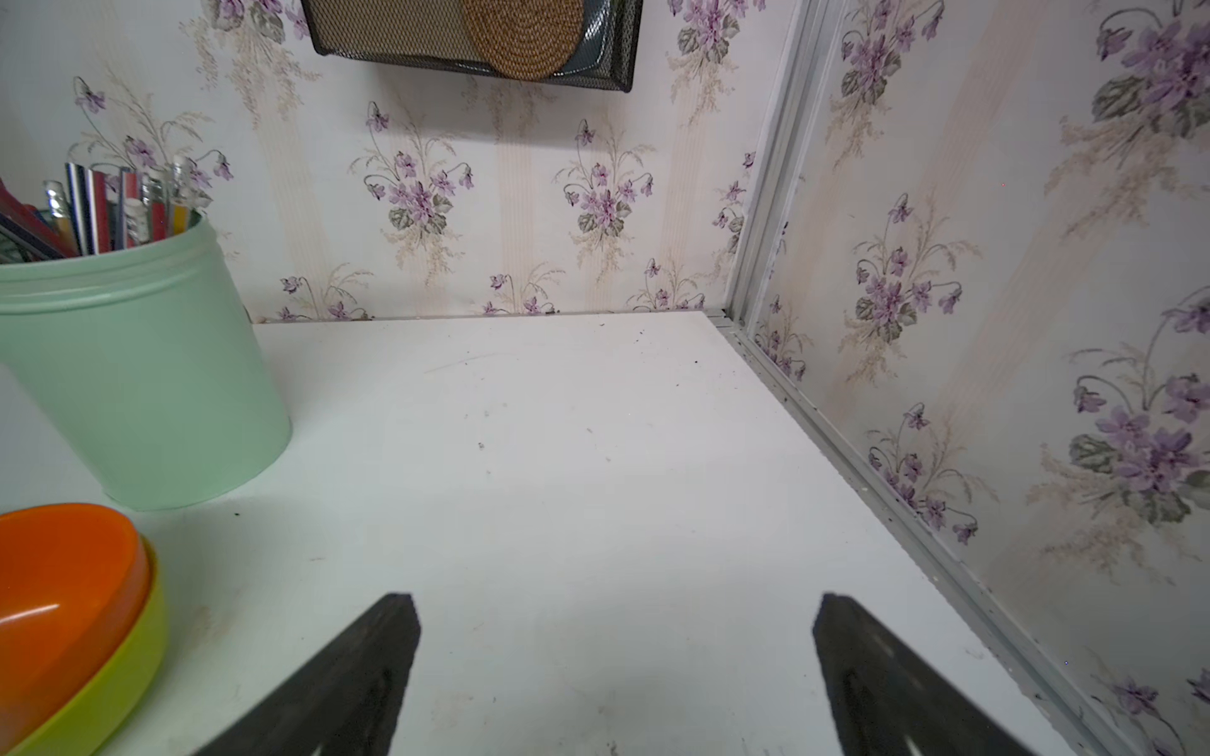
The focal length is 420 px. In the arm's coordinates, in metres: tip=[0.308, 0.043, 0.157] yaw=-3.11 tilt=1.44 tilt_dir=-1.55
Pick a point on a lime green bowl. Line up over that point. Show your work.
Lime green bowl: pixel (124, 675)
Where the gripper would land: below the image
Error right in the image ~ -0.179 m
Error up in the image ~ 0.024 m
Image right, in the arm's axes = (cos(yaw), sin(yaw)) = (cos(-3.11), sin(-3.11)) = (-1.000, -0.032)
Image up, in the arm's axes = (-sin(yaw), cos(yaw)) = (0.032, -1.000)
Move = error right * image right + error up * image up = -0.179 * (-1.000, -0.032) + 0.024 * (0.032, -1.000) = (0.180, -0.018) m
New position = tip + move = (0.308, 0.043) + (0.180, -0.018) = (0.488, 0.025) m
Length of the move = sqrt(0.180**2 + (-0.018)**2) = 0.181 m
Already lined up (within 0.02 m)? 0.181 >= 0.02, so no
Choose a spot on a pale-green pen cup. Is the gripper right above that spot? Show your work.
Pale-green pen cup: pixel (130, 366)
Where the gripper would land: below the image
Error right in the image ~ -0.257 m
Error up in the image ~ 0.139 m
Image right, in the arm's axes = (cos(yaw), sin(yaw)) = (cos(-3.11), sin(-3.11)) = (-1.000, -0.032)
Image up, in the arm's axes = (-sin(yaw), cos(yaw)) = (0.032, -1.000)
Move = error right * image right + error up * image up = -0.257 * (-1.000, -0.032) + 0.139 * (0.032, -1.000) = (0.261, -0.131) m
New position = tip + move = (0.308, 0.043) + (0.261, -0.131) = (0.569, -0.088) m
Length of the move = sqrt(0.261**2 + (-0.131)**2) = 0.292 m
Lined up (within 0.02 m)? 0.292 >= 0.02, so no
